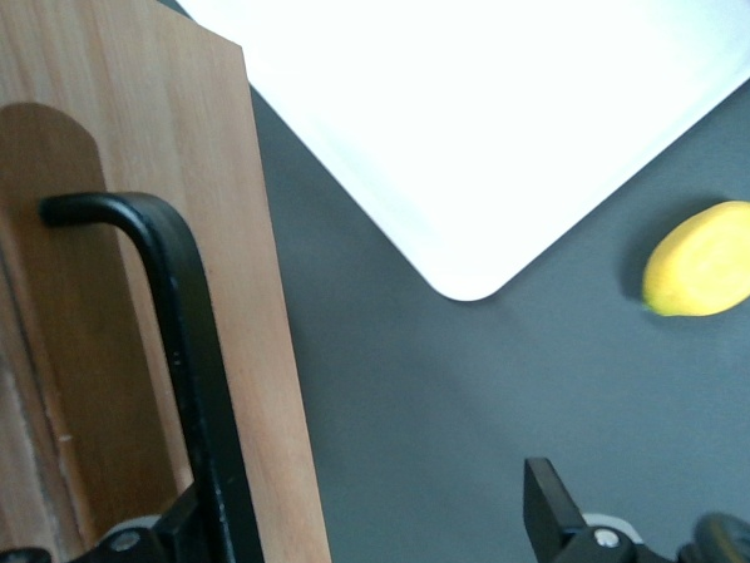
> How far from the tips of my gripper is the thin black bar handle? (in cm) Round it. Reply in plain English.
Distance from the fingertips to the thin black bar handle: 9 cm.
